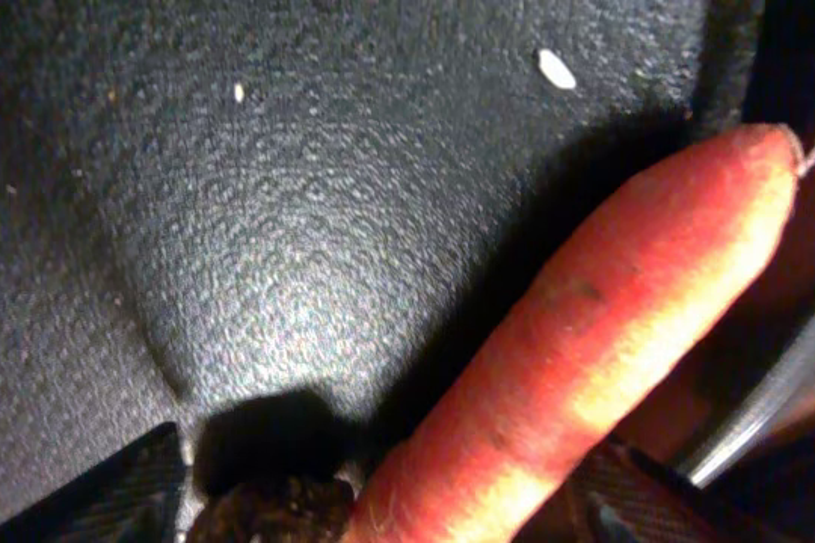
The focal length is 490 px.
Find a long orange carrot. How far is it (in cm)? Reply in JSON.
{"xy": [577, 347], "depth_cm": 7.1}
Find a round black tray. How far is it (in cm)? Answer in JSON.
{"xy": [198, 227], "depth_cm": 7.3}
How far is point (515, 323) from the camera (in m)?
0.080
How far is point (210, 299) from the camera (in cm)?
8.3
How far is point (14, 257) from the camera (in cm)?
7.3
